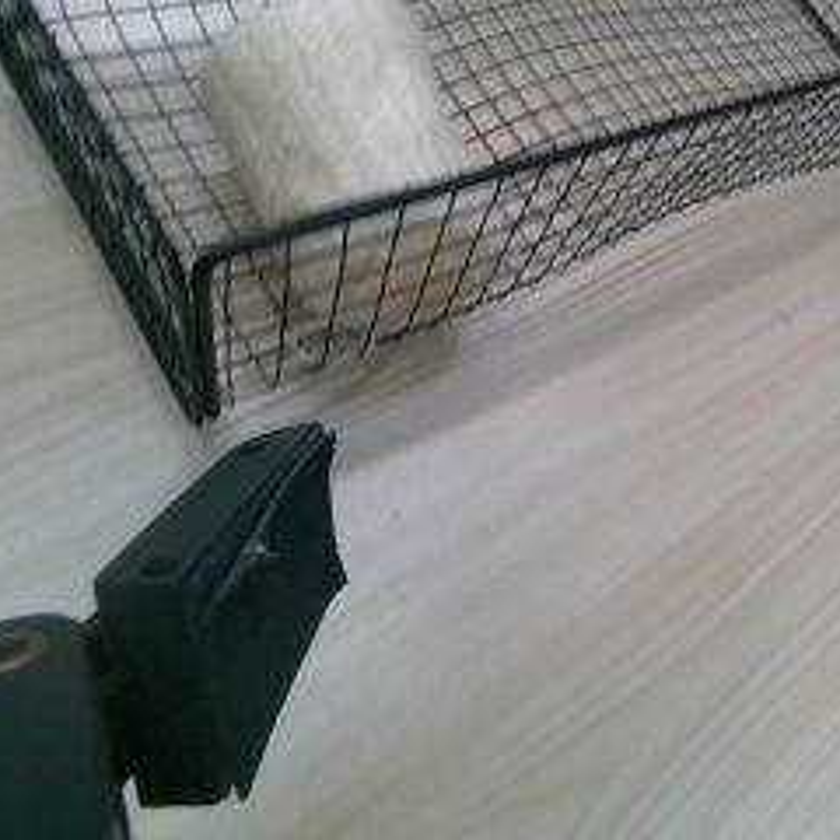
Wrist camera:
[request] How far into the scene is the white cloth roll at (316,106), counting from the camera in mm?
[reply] 188mm.
